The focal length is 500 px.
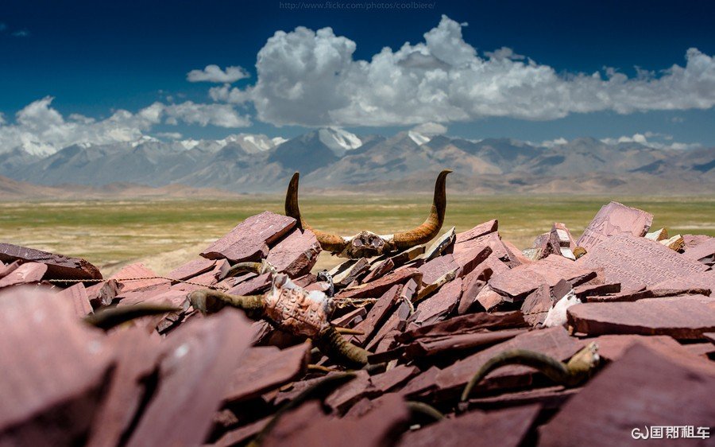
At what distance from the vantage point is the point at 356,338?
4777 mm

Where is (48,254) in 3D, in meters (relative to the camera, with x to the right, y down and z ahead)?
(-3.61, 0.36, 5.89)

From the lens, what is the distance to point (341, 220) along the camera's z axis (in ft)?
200

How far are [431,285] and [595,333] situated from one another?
2.03 m

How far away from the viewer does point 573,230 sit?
41.2 meters

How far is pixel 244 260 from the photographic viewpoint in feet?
21.3

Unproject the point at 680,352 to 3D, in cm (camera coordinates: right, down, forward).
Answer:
(216, 86, 337)

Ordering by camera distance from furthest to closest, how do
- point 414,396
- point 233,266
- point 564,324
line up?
point 233,266 → point 564,324 → point 414,396

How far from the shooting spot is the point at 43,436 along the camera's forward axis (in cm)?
199

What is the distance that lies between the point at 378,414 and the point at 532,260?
5826 mm

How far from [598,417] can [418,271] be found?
343cm

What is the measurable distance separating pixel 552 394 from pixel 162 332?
10.7 feet

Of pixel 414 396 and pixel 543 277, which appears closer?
pixel 414 396

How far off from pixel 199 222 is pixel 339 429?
5964 cm

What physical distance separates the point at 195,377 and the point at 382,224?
4982 centimetres

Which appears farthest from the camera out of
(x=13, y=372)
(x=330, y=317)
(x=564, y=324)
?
(x=330, y=317)

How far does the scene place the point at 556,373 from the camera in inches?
120

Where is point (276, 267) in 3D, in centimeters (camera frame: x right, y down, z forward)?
(-97, 53, 603)

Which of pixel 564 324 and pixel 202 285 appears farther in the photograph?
pixel 202 285

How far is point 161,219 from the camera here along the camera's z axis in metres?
64.6

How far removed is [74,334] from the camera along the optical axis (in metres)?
2.28

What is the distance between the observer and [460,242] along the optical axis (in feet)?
26.5

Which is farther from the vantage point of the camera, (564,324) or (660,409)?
(564,324)
